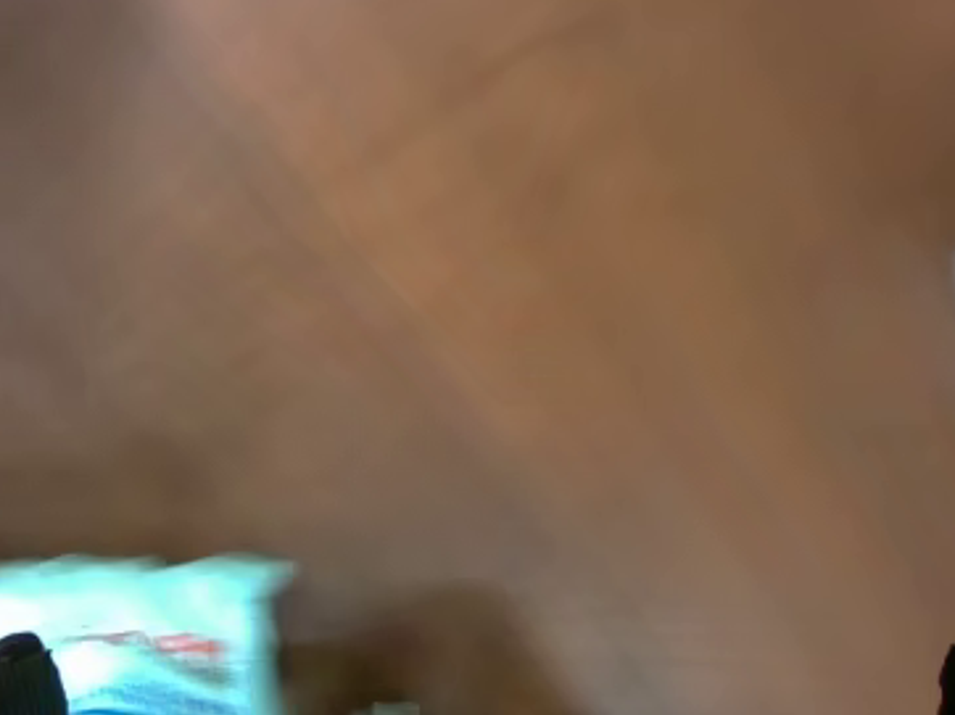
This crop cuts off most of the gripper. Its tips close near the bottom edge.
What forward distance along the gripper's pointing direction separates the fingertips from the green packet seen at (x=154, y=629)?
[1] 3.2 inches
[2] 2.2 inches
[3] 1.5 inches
[1] 3.2 inches

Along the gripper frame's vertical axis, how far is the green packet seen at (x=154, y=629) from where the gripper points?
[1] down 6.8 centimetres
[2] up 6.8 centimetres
[1] down 6.8 centimetres

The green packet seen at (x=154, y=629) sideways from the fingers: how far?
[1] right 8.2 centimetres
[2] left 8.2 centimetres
[2] left 8.2 centimetres

